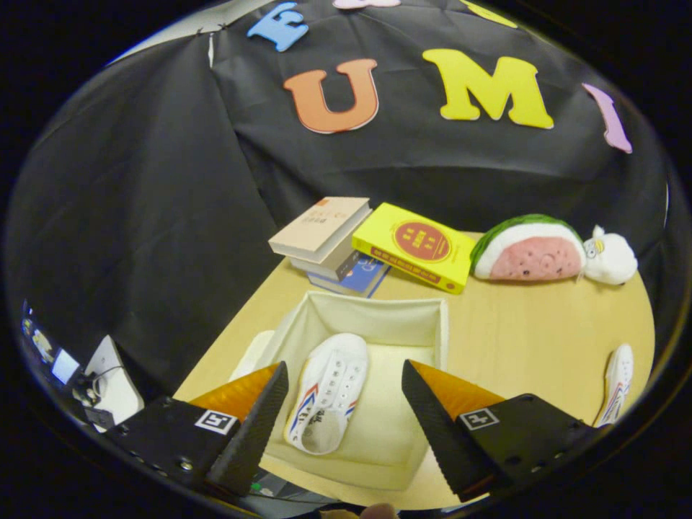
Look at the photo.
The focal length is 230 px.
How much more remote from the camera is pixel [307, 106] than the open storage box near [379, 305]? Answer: 326 mm.
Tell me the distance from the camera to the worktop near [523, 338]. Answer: 315 mm.
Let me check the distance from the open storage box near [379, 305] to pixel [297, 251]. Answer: 282 mm.
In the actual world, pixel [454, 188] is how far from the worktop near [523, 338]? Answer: 544 mm.
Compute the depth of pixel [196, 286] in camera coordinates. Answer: 787 mm.
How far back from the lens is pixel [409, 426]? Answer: 239 mm.
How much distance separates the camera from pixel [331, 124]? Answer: 654 mm.
